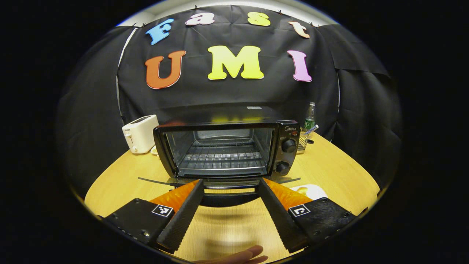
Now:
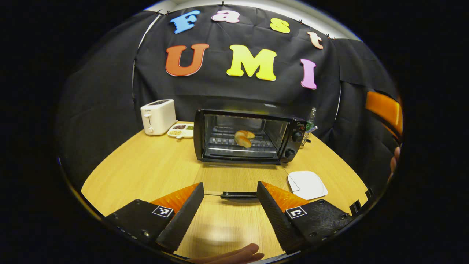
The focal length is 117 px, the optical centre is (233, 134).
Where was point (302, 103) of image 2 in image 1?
[298, 99]
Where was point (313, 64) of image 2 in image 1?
[303, 54]
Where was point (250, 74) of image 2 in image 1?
[234, 76]
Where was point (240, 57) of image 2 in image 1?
[221, 58]
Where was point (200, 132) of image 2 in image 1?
[165, 152]
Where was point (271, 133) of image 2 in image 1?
[259, 142]
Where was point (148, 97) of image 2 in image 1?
[136, 114]
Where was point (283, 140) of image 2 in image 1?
[271, 152]
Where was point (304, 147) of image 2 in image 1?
[305, 151]
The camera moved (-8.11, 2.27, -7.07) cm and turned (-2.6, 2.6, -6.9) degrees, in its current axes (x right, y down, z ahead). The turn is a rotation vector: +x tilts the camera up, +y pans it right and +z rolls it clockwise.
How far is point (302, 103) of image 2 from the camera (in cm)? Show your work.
Match in image 1: (298, 99)
Lens distortion: too large to triangulate
Estimated depth: about 72.2 cm
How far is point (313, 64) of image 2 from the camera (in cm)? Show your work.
Match in image 1: (303, 54)
Lens distortion: too large to triangulate
Estimated depth: about 57.5 cm
